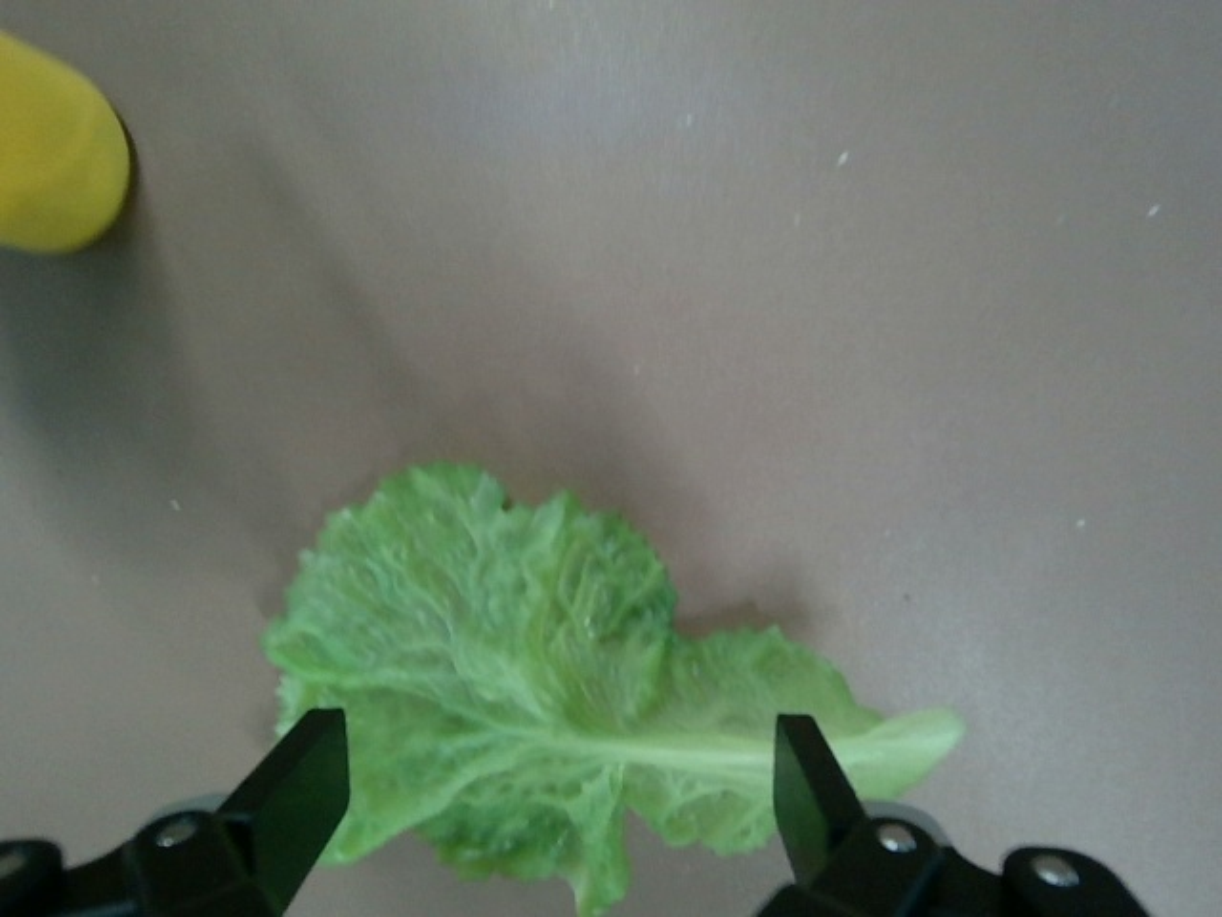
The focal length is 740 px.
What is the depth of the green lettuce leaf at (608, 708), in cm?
18.6
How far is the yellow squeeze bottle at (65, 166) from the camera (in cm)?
17.1
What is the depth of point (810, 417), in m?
0.194
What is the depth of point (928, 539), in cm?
19.8
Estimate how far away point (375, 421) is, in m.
0.198
